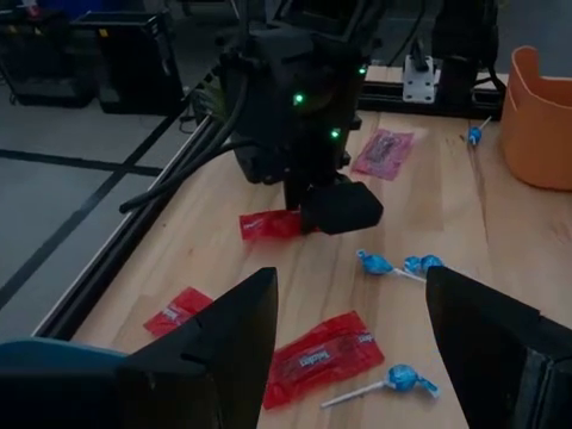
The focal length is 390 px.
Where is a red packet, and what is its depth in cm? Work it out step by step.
Location: (335, 352)
Opposite edges: (304, 335), (325, 384)
Span in pixels = sqrt((325 - 304)^2 + (384 - 335)^2) = 53 px
Real span ≈ 4.6 cm
Distance = focal length * real span / span in pixels = 390 * 4.6 / 53 = 33.8 cm
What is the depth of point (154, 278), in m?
0.403
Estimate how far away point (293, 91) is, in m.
0.263
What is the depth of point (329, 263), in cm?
41.0
